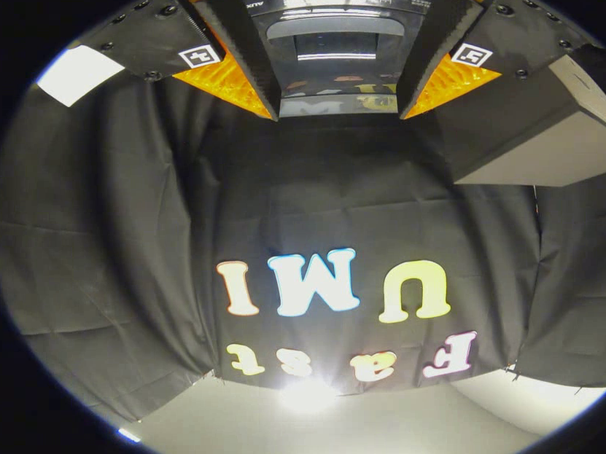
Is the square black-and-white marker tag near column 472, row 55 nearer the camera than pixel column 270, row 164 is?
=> yes
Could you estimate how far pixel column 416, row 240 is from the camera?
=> 91.5 cm
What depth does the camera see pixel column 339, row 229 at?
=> 95.4 cm
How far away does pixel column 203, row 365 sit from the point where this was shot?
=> 109.2 cm
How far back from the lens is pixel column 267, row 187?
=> 99.6 cm
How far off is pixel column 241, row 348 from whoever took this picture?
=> 109.3 cm
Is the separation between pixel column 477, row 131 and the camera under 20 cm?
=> no
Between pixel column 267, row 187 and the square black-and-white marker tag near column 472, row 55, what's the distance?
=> 98.0 cm
